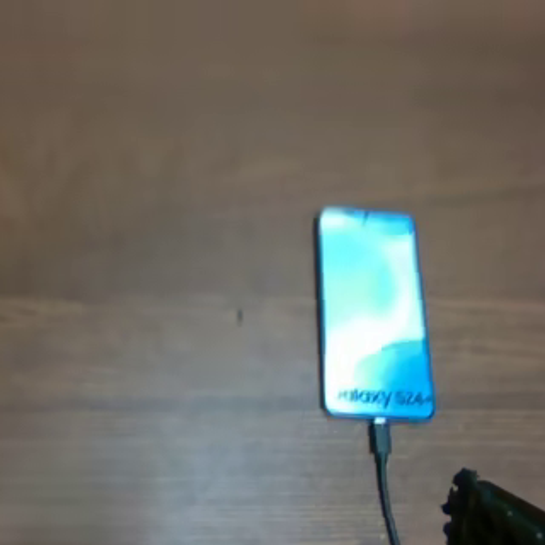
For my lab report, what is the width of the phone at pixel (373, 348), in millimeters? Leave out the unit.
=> 76
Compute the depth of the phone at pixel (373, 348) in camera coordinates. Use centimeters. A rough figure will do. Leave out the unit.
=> 38
